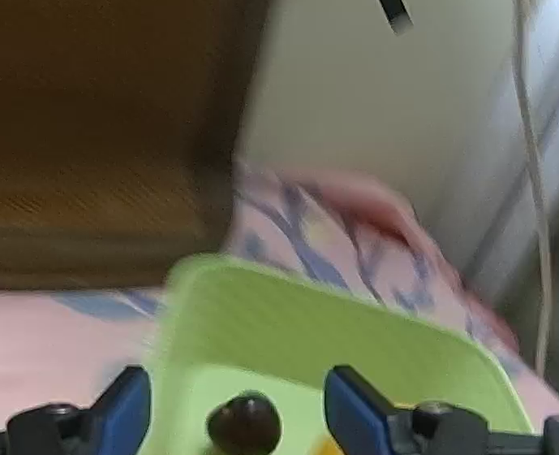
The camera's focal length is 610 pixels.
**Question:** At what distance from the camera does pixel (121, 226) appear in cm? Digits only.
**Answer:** 36

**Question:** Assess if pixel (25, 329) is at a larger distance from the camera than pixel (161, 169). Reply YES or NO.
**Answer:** NO

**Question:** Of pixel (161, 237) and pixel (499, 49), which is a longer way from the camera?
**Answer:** pixel (499, 49)

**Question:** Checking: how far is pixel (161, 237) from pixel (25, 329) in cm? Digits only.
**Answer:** 12

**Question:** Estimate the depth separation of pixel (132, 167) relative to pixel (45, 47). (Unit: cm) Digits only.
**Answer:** 7

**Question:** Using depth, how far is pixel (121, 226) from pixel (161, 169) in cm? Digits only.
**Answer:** 5

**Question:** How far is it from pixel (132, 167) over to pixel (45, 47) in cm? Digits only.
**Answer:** 10

